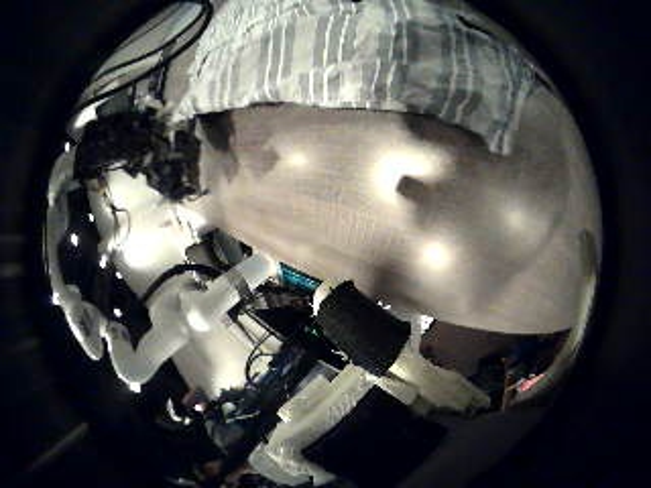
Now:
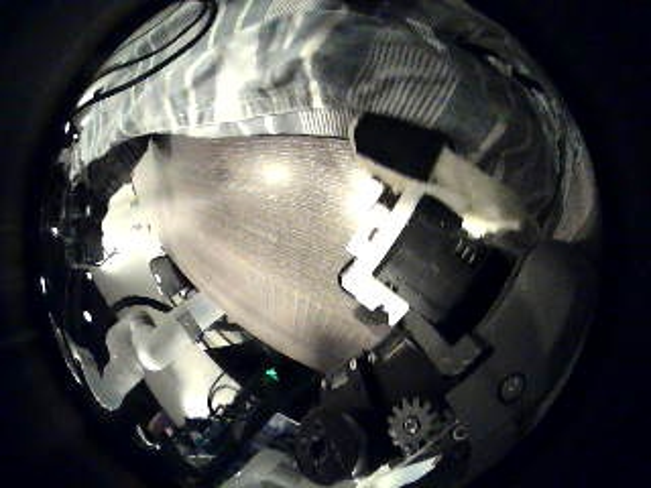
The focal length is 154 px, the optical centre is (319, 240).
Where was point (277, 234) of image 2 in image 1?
[343, 168]
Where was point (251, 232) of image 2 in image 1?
[323, 172]
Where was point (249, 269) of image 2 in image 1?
[317, 201]
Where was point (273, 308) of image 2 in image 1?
[334, 230]
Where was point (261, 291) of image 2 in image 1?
[325, 218]
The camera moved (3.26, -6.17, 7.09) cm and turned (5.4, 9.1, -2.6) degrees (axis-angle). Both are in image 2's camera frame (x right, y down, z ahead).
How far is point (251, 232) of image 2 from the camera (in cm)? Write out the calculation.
Same point in image 1: (323, 172)
Lens distortion: small
Corrected for the turn = (323, 172) rotated by (-5.4, -9.1, 2.6) degrees = (301, 188)
Parallax in x = 301 - 251 = 50 px
Pixels from centre = 301 - 319 = -18 px
Depth = (focal length * move right - pixels from centre * move ahead) / parallax = (154 * 3.26 - (-18) * 7.09) / 50 = (502.04 - (-127.62)) / 50 = 629.66 / 50 = 12.6 cm
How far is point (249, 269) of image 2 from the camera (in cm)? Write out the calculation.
Same point in image 1: (317, 201)
Lens distortion: small
Corrected for the turn = (317, 201) rotated by (-5.4, -9.1, 2.6) degrees = (294, 215)
Parallax in y = 215 - 269 = -54 px
Pixels from centre = 215 - 240 = -25 px
Depth = (focal length * move down - pixels from centre * move ahead) / parallax = (154 * (-6.17) - (-25) * 7.09) / (-54) = (-950.18 - (-177.25)) / (-54) = -772.93 / (-54) = 14.3 cm
